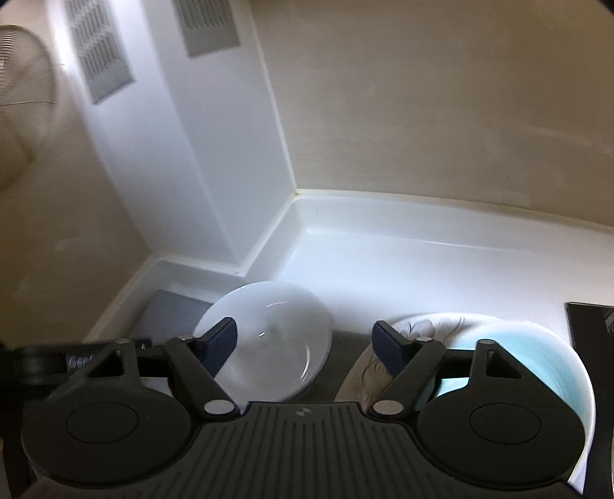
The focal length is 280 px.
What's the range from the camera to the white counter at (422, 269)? 318 millimeters or so.
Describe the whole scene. A black gripper reaches in from the bottom of the view toward some dishes, including a white plate and a bowl with a pale blue inside. Behind them are a white ledge, a beige wall and a white column with slotted vents. Part of a fan-like round grille shows at the upper left.
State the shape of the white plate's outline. Round
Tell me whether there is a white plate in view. Yes, a white plate is in view.
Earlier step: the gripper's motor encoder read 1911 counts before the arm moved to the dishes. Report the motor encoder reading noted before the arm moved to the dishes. The motor encoder read 1911 counts.
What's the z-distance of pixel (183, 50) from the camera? Approximately 175 millimeters.
